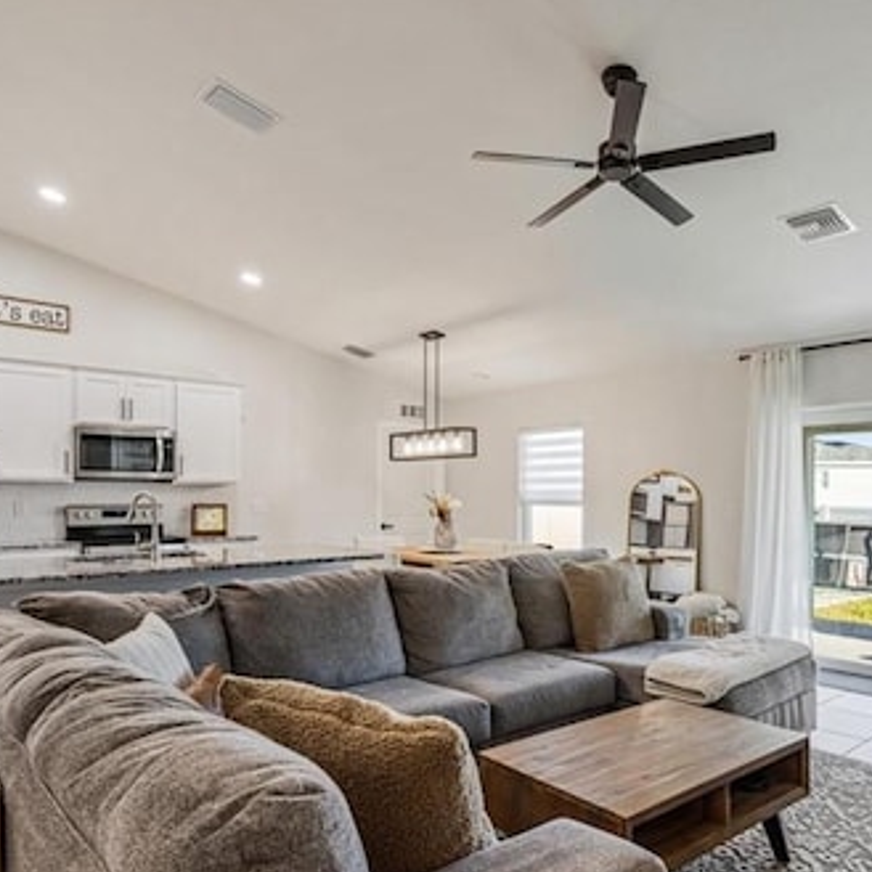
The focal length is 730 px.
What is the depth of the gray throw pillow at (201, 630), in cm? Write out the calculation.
Edge pixels: (207, 602), (228, 670)
Physical size ≈ 27.5 cm
Size in pixels = √((228 − 207)² + (670 − 602)²) = 71 px
Depth = focal length × physical size / size in pixels = 730 × 27.5 / 71 = 282.7 cm
